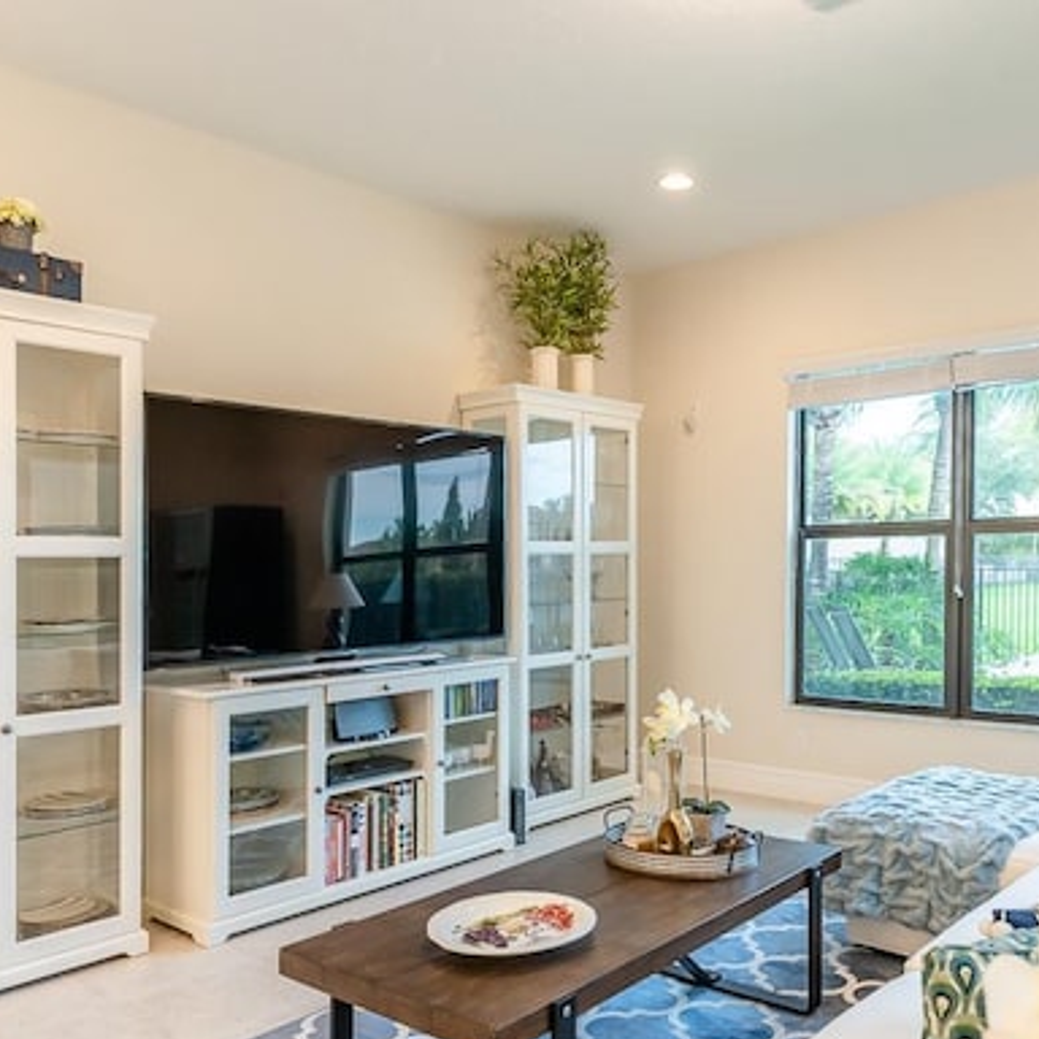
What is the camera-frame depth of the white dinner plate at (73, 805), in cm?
311.0
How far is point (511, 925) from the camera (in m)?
2.15
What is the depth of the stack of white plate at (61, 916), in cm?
305.3
